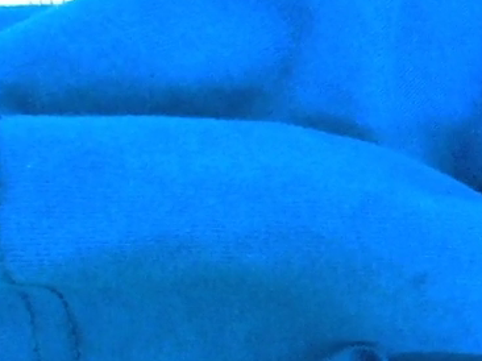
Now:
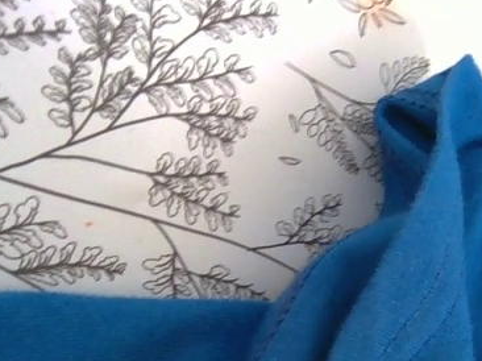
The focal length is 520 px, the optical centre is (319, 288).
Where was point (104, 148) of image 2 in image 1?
out of view
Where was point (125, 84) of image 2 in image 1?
out of view
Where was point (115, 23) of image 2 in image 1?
out of view
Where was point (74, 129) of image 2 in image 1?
out of view
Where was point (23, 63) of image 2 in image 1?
out of view
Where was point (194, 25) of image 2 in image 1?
out of view
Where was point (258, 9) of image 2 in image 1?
out of view
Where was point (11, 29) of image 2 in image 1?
out of view
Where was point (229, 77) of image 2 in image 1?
out of view
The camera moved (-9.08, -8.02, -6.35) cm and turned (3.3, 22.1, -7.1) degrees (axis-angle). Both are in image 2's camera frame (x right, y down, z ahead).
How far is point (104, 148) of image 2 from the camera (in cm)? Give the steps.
Same point in image 1: out of view, so can't triangulate
Depth by eye: about 9.2 cm
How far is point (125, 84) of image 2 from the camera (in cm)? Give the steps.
Same point in image 1: out of view, so can't triangulate
Depth by eye: about 9.2 cm
